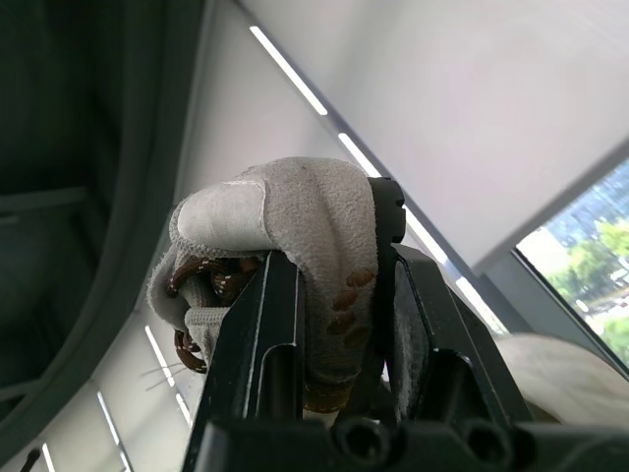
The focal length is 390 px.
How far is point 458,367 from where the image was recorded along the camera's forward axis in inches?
2.50

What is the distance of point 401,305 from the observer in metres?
0.08

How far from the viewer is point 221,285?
0.10 metres

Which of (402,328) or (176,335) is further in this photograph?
(176,335)

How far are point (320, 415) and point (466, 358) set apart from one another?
0.04 m

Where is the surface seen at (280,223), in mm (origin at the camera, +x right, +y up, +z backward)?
(-7, 3, -81)

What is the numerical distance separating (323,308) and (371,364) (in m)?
0.02

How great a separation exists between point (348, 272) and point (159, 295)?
0.06 metres

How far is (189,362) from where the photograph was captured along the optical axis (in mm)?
113

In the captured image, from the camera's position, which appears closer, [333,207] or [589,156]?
[333,207]

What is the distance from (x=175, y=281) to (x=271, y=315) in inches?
1.87

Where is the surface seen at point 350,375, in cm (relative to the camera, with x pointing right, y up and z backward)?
(0.8, -3.2, -9.0)

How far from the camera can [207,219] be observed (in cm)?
9.3

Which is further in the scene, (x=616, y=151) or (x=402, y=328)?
(x=616, y=151)

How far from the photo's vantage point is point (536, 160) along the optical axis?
815 millimetres

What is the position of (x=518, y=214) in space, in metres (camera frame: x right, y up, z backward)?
(0.469, 0.057, -0.873)

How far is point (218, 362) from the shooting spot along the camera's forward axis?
6.4cm

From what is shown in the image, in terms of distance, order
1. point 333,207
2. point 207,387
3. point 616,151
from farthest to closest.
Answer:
point 616,151
point 333,207
point 207,387

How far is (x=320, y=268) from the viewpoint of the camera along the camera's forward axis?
80 millimetres

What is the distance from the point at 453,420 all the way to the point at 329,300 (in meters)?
0.03

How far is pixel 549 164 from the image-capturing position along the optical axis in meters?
0.80

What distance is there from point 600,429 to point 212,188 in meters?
0.09

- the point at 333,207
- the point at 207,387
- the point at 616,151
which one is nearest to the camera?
the point at 207,387
